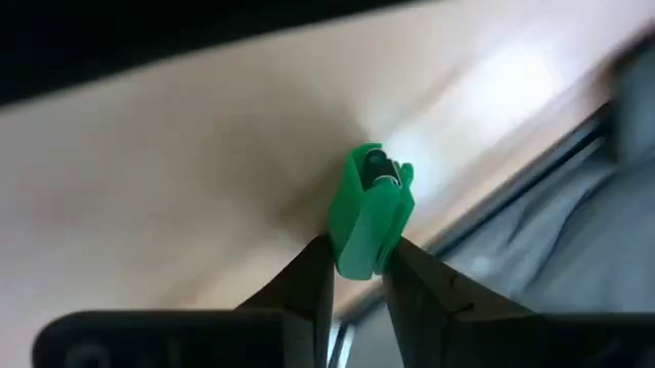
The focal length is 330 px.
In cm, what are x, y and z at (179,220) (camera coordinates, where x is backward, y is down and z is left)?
(-7.7, 0.8, 3.5)

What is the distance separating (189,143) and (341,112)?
1.27 inches

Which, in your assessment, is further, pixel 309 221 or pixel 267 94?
pixel 309 221

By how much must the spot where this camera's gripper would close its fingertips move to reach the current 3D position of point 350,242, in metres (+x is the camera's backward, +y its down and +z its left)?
(0.025, -0.005, 0.005)

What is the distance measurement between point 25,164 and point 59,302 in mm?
41

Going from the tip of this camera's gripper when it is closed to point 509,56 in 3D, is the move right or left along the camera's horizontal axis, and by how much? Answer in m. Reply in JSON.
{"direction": "right", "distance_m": 0.032}

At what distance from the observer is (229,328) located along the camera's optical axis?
35 mm

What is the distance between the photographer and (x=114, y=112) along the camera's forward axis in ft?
0.199

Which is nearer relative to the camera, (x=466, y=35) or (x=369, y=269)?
(x=466, y=35)

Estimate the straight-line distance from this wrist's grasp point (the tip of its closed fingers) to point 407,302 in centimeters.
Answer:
3.4

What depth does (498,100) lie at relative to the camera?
0.083 metres

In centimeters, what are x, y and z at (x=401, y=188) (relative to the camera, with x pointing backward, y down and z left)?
(-7.7, 0.0, -1.7)

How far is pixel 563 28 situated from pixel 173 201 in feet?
0.325

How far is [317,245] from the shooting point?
9.0 centimetres

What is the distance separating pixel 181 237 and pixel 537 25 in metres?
0.096

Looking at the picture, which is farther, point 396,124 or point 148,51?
point 396,124

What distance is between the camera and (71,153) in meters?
0.062

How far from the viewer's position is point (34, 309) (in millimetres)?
81

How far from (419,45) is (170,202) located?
0.210 ft

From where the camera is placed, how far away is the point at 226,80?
0.206ft

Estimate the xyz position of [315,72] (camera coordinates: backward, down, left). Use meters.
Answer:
(-0.064, -0.022, 0.003)

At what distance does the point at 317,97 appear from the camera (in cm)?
6.8

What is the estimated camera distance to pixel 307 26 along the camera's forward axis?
62 millimetres

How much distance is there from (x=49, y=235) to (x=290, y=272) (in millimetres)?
53
